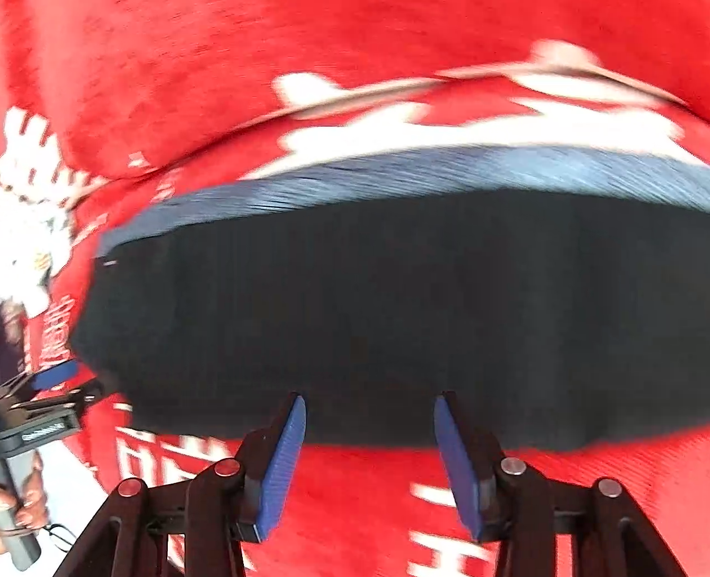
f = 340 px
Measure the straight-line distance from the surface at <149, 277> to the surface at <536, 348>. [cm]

The distance is about 35 cm.

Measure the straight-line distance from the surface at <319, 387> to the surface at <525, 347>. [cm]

The distance is about 12 cm.

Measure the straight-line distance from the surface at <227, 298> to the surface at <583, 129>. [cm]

The distance is about 29 cm.

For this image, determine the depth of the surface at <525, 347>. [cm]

Maybe 16 cm.

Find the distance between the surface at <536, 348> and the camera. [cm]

Somewhere near 16 cm.

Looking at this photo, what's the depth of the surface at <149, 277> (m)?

Close to 0.31 m.

